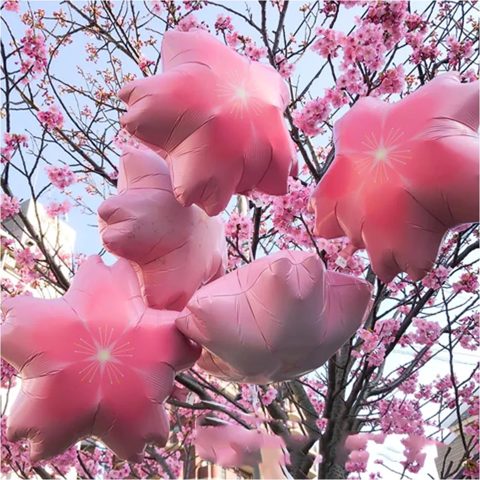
length of the pink foil balloon at (274, 318):
1.5 ft.
the pink foil balloon at (274, 318) depth from viewpoint:
5.6 ft.
